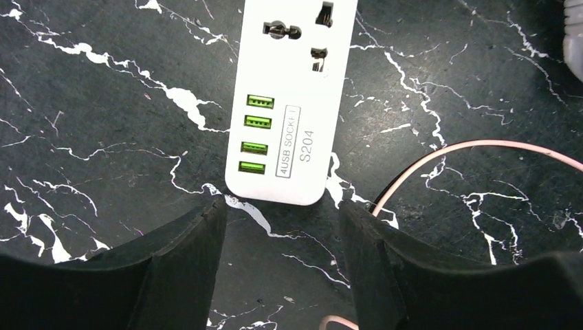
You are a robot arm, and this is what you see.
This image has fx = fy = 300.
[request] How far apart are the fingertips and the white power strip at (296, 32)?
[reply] 8.0 centimetres.
